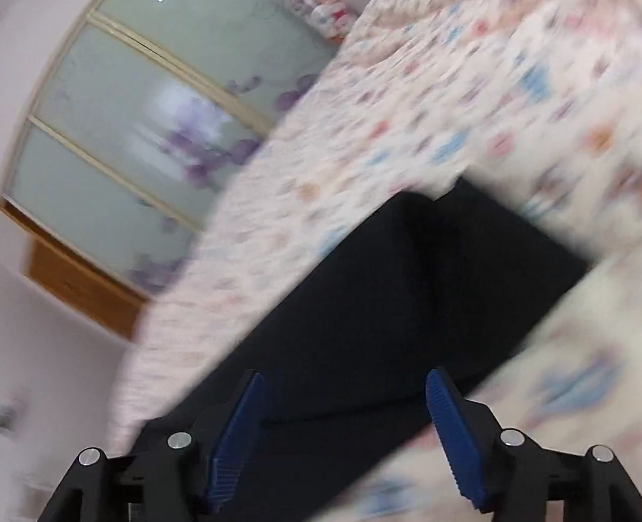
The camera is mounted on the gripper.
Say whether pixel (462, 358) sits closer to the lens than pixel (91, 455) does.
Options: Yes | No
No

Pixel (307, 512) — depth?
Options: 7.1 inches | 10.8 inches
7.1 inches

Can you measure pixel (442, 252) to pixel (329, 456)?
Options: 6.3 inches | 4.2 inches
6.3 inches

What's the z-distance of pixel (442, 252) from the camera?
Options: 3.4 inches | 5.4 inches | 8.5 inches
8.5 inches

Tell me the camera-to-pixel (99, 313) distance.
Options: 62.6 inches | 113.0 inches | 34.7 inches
113.0 inches

